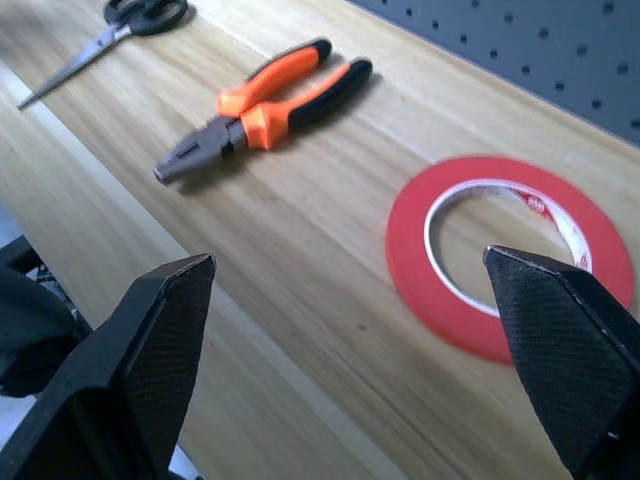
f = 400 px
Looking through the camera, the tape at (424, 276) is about 188 mm away.
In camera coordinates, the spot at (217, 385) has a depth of 168 mm.
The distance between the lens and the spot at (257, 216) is 213 mm.
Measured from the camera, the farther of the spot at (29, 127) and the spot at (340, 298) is the spot at (29, 127).
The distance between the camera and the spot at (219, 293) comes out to 191 mm.
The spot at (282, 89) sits 268 mm from the camera.
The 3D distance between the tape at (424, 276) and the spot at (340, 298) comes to 41 mm.
